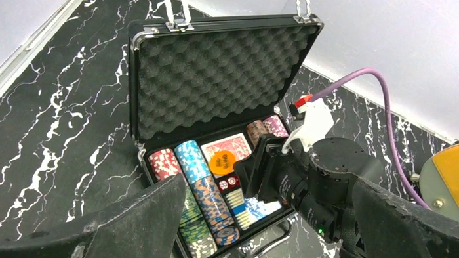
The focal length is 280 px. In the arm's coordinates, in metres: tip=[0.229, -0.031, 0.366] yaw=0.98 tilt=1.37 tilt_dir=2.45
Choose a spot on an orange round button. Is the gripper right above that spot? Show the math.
Orange round button: pixel (221, 163)
Going straight down, the gripper lands at: (162, 252)
Gap right in the picture ≈ 0.073 m
Gap up in the picture ≈ 0.151 m
Picture right, in the arm's axes = (cos(yaw), sin(yaw)) = (cos(0.98), sin(0.98)) = (0.557, 0.830)
Picture up, in the arm's axes = (-sin(yaw), cos(yaw)) = (-0.830, 0.557)
Move = gap right × picture right + gap up × picture up = 0.073 × (0.557, 0.830) + 0.151 × (-0.830, 0.557) = (-0.085, 0.145) m
Goal = tip + move = (0.229, -0.031) + (-0.085, 0.145) = (0.144, 0.114) m
Distance to move = √((-0.085)² + 0.145²) = 0.168 m
Lined up (within 0.02 m)? 0.168 ≥ 0.02, so no
